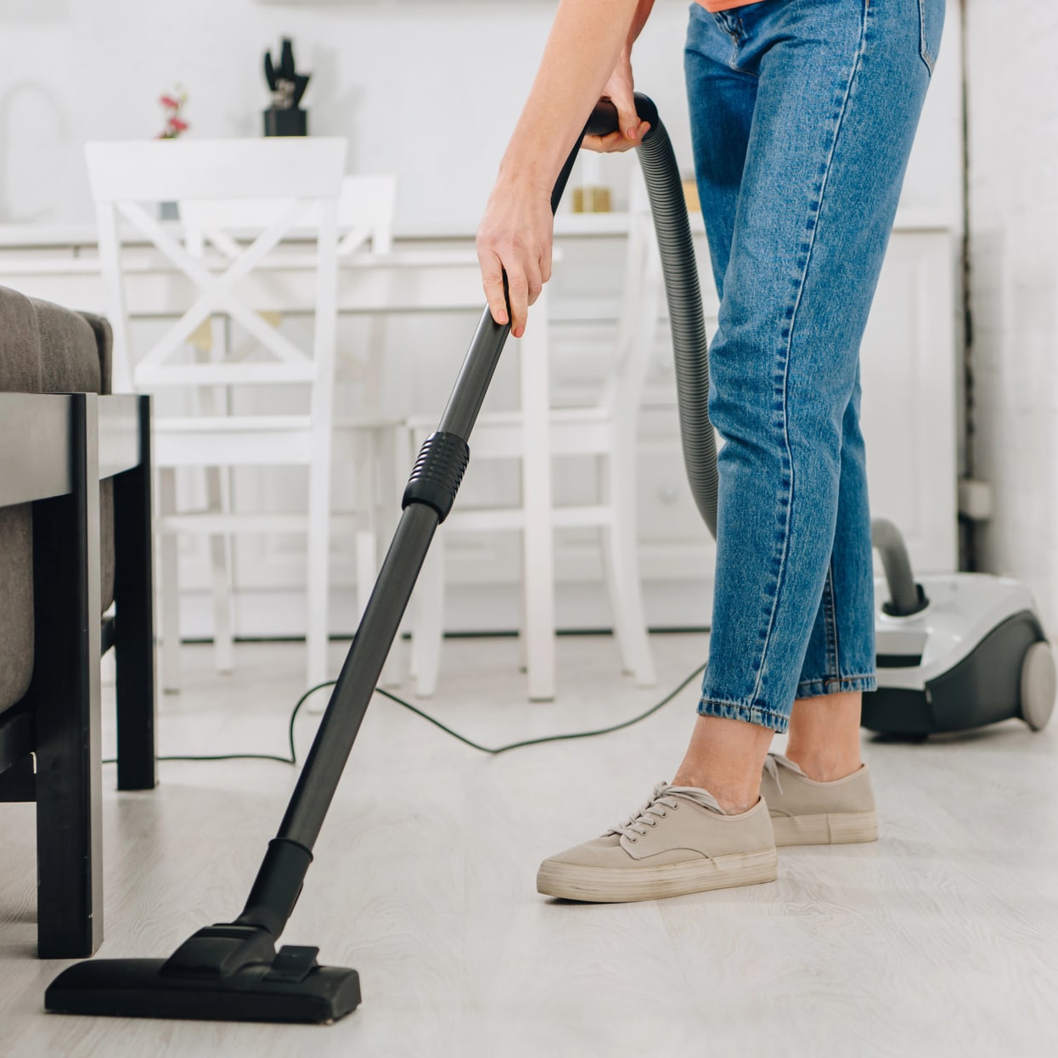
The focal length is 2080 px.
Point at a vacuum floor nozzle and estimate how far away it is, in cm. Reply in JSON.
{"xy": [210, 990], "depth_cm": 186.2}
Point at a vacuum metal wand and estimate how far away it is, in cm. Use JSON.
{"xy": [247, 944], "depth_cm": 187.9}
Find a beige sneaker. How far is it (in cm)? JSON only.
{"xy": [666, 852], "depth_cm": 221.3}
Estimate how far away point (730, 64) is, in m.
2.327
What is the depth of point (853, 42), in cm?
218.6
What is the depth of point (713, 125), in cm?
238.6
